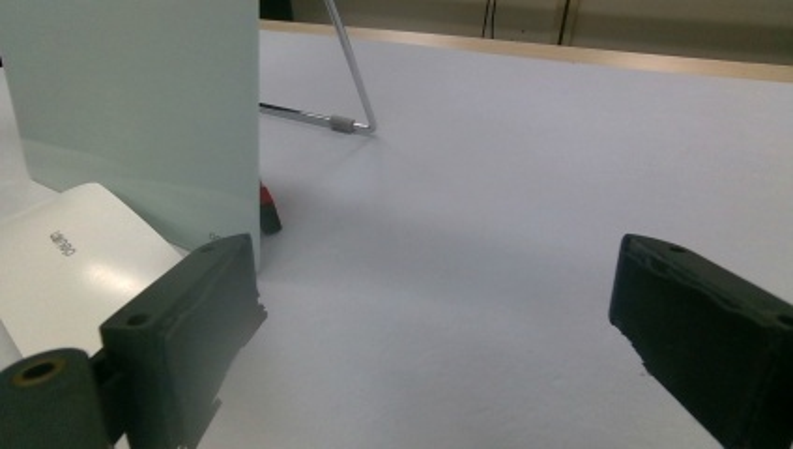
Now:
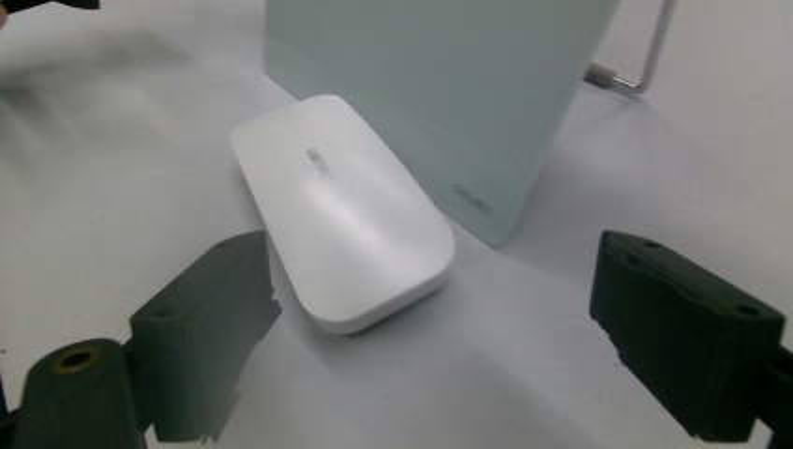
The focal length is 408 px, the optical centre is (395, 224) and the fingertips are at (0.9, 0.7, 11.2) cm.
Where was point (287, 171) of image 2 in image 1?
[28, 258]
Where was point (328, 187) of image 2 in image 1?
[69, 262]
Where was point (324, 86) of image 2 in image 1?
[85, 173]
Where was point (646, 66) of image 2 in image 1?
[365, 110]
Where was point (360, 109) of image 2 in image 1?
[114, 188]
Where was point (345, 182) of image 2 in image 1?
[87, 253]
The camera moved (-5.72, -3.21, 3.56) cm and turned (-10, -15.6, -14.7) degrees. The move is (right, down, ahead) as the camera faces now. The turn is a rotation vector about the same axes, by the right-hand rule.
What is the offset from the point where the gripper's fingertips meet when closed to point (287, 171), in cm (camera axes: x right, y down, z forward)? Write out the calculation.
In image 1: (28, 258)
Lens distortion: small
Corrected for the turn = (28, 258) rotated by (10, 15.6, 14.7) degrees = (199, 120)
Disparity in x = 199 - 287 = -88 px
Pixels from centre = 199 - 395 = -196 px
Depth = (focal length * move right - pixels from centre * move ahead) / disparity = (408 * (-5.72) - (-196) * 3.56) / (-88) = (-2333.76 - (-697.76)) / (-88) = -1636 / (-88) = 18.6 cm
Right of the camera = (x - centre x) * depth / focal length = (287 - 395) * 18.6 / 408 = -4.9 cm
Down from the camera = (y - centre y) * depth / focal length = (171 - 224) * 18.6 / 408 = -2.4 cm
From the fingertips = (right, down, depth) - fingertips = (-4.9, -2.4, 18.6) - (0.9, 0.7, 11.2) = (-5.8, -3.1, 7.4) cm
Between the fingers? no
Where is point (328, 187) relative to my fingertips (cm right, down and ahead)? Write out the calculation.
In image 1: (69, 262)
Lens distortion: small
Corrected for the turn = (69, 262) rotated by (10, 15.6, 14.7) degrees = (227, 131)
Disparity in x = 227 - 328 = -101 px
Pixels from centre = 227 - 395 = -168 px
Depth = (focal length * move right - pixels from centre * move ahead) / disparity = (408 * (-5.72) - (-168) * 3.56) / (-101) = (-2333.76 - (-598.08)) / (-101) = -1735.68 / (-101) = 17.2 cm
Right of the camera = (x - centre x) * depth / focal length = (328 - 395) * 17.2 / 408 = -2.8 cm
Down from the camera = (y - centre y) * depth / focal length = (187 - 224) * 17.2 / 408 = -1.6 cm
From the fingertips = (right, down, depth) - fingertips = (-2.8, -1.6, 17.2) - (0.9, 0.7, 11.2) = (-3.7, -2.3, 6.0) cm
Between the fingers? no
